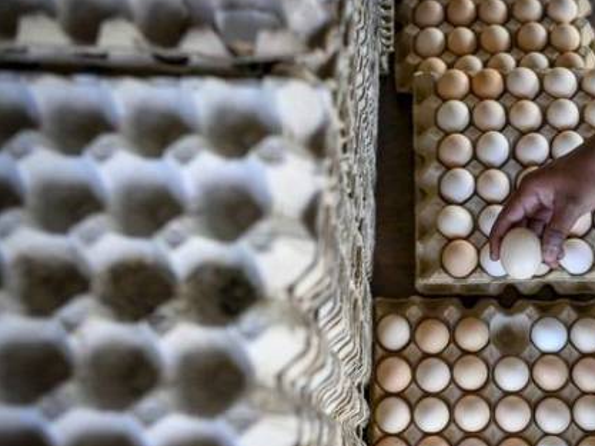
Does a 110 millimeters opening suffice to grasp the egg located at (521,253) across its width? yes
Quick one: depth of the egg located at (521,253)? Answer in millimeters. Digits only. 1103
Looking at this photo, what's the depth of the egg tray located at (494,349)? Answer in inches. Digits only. 47.1
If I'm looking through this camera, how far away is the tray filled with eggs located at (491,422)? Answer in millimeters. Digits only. 1165
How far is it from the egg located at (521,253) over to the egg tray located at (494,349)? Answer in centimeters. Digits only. 15.0
